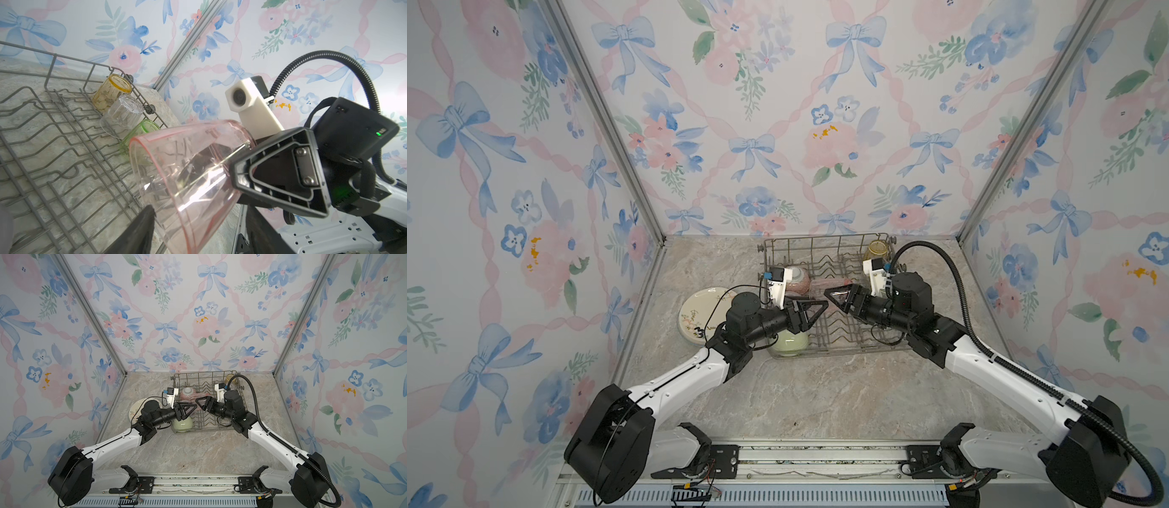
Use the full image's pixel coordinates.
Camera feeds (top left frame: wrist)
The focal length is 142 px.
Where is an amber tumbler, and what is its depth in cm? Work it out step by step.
Pixel: (112, 92)
Opposite edges: (94, 105), (126, 79)
Apparent span = √((126 − 94)² + (105 − 79)²) = 41 px
Physical span ≈ 11.1 cm
Distance = focal length × physical span / apparent span = 142 × 11.1 / 41 = 38.4 cm
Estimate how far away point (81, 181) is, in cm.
26.4
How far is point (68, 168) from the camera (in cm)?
27.1
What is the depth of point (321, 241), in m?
0.34
